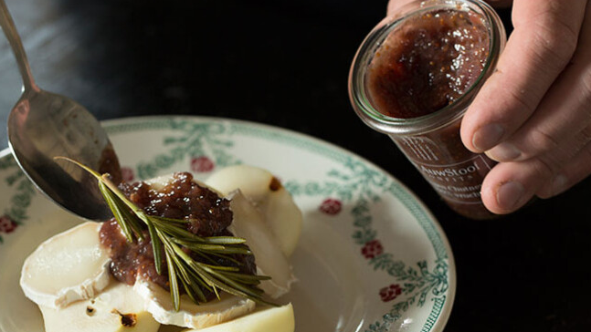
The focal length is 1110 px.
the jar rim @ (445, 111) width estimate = 7.1cm
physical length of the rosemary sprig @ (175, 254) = 10.4cm
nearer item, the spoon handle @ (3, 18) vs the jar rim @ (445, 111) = The jar rim
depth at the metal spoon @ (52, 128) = 52.3cm
